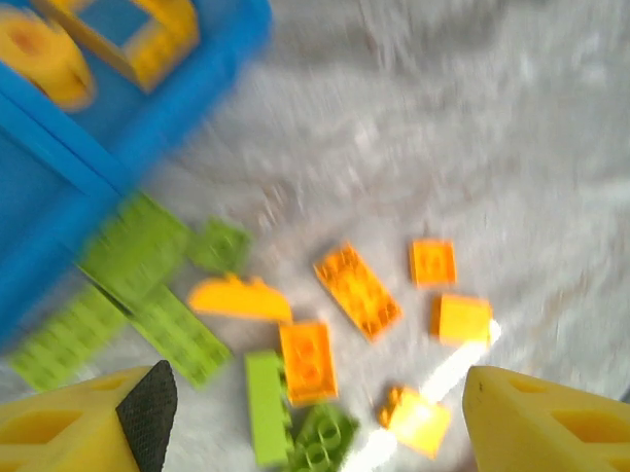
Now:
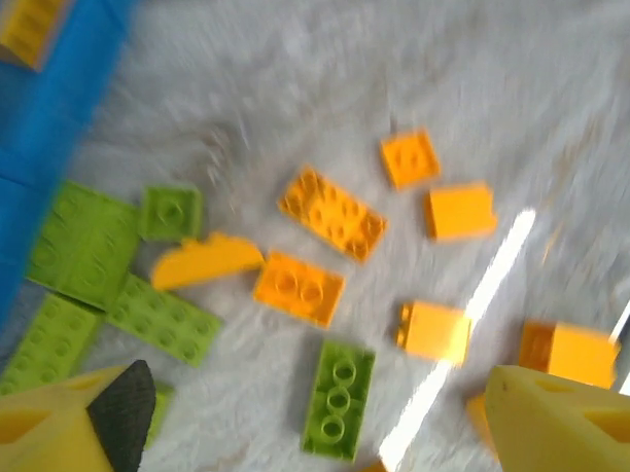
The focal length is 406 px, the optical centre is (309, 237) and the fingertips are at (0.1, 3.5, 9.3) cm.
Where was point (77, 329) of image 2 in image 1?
[105, 324]
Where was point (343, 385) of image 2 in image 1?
[323, 444]
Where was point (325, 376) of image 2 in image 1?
[309, 431]
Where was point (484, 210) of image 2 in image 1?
[482, 324]
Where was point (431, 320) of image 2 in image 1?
[415, 408]
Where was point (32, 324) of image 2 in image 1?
[65, 307]
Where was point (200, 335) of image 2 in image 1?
[210, 362]
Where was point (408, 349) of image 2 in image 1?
[389, 428]
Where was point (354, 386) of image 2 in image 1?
[334, 448]
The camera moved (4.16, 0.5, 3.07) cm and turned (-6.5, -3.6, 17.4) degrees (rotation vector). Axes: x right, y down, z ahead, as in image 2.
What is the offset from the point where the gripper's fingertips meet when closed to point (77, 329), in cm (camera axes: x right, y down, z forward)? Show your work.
Same point in image 1: (105, 324)
Lens distortion: small
With the camera's turn undone = (105, 324) rotated by (6.5, 3.6, -17.4) degrees = (167, 326)
Shift in x = 167 - 77 = 90 px
Pixels from centre = 167 - 309 = -142 px
Depth = (focal length * move right - pixels from centre * move ahead) / shift = (406 * 4.16 - (-142) * 3.07) / 90 = (1688.96 - (-435.94)) / 90 = 2124.9 / 90 = 23.6 cm
Right of the camera ~ -13.6 cm
Down from the camera ~ 5.5 cm
From the fingertips = (right, down, depth) - fingertips = (-13.6, 5.5, 23.6) - (0.1, 3.5, 9.3) = (-13.7, 2.0, 14.3) cm
Between the fingers? no
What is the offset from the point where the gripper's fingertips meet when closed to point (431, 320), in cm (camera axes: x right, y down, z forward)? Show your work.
Same point in image 1: (415, 408)
Lens distortion: small
With the camera's turn undone = (415, 408) rotated by (6.5, 3.6, -17.4) degrees = (477, 318)
Shift in x = 477 - 431 = 46 px
Pixels from centre = 477 - 309 = 168 px
Depth = (focal length * move right - pixels from centre * move ahead) / shift = (406 * 4.16 - 168 * 3.07) / 46 = (1688.96 - 515.76) / 46 = 1173.2 / 46 = 25.5 cm
Right of the camera = (x - centre x) * depth / focal length = (431 - 309) * 25.5 / 406 = 7.7 cm
Down from the camera = (y - centre y) * depth / focal length = (320 - 237) * 25.5 / 406 = 5.2 cm
From the fingertips = (right, down, depth) - fingertips = (7.7, 5.2, 25.5) - (0.1, 3.5, 9.3) = (7.6, 1.7, 16.2) cm
Between the fingers? no
